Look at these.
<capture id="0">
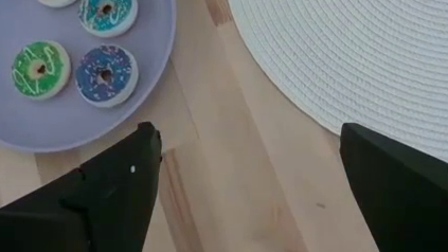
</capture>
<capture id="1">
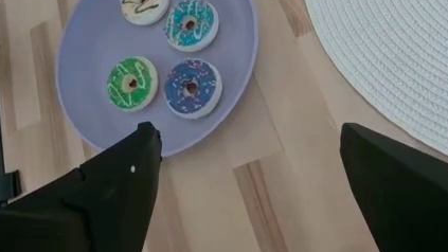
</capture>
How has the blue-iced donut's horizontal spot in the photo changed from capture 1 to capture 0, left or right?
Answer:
left
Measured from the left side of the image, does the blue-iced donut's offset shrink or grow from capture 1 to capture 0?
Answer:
shrink
